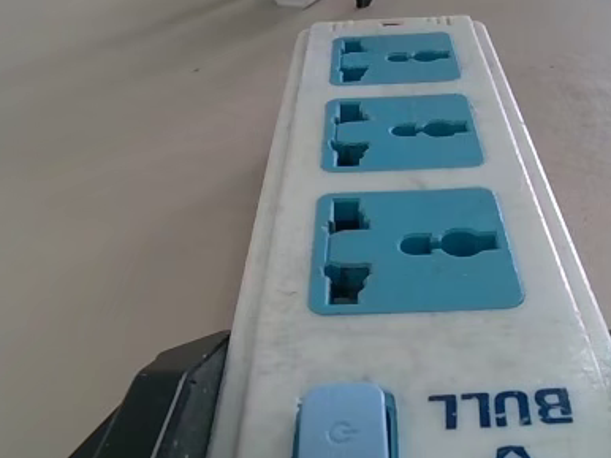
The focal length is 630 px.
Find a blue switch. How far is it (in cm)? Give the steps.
Location: (344, 450)
Opposite edges: (295, 453), (390, 453)
Span in the image = 390 − 295 = 95 px
Physical span ≈ 1.1 cm
Depth = focal length × physical span / span in the image = 630 × 1.1 / 95 = 7.3 cm
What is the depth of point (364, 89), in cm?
15.0
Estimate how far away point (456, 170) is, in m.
0.122
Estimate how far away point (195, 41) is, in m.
0.278
